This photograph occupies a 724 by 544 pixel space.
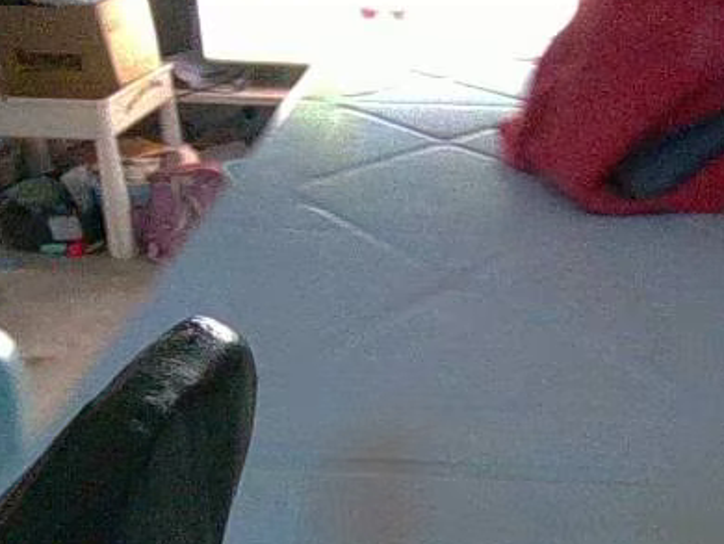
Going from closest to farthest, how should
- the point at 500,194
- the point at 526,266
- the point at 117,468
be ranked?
the point at 117,468 → the point at 526,266 → the point at 500,194

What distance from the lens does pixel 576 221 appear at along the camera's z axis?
1.005 ft

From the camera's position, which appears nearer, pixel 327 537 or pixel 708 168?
pixel 327 537

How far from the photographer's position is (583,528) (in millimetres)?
156

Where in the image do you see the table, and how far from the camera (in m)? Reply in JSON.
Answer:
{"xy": [457, 500], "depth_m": 0.167}

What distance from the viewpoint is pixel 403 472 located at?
0.176 metres

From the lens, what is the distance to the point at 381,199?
1.080 ft

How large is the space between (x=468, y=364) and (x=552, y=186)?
15.3 cm

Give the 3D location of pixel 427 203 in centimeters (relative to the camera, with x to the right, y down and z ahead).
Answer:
(2.9, -2.9, 32.6)

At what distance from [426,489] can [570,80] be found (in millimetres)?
208

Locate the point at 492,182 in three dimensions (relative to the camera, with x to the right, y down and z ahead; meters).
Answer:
(0.061, -0.041, 0.345)

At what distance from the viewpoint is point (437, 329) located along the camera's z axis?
0.233 metres

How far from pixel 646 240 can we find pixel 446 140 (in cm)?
14.4

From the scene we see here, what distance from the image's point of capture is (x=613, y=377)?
0.205 metres

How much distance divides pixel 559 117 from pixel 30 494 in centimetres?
29.1

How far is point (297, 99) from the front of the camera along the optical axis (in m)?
0.482

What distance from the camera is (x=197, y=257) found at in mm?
279

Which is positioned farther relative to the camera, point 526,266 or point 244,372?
point 526,266
